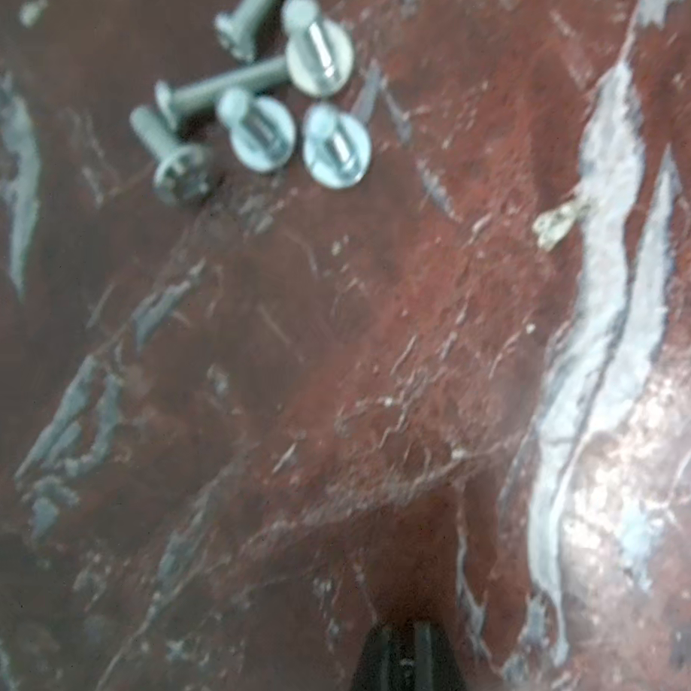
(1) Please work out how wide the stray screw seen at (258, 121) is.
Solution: Close to 1.1 cm.
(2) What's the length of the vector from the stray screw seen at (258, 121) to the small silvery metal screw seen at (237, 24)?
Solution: That's roughly 1.5 cm.
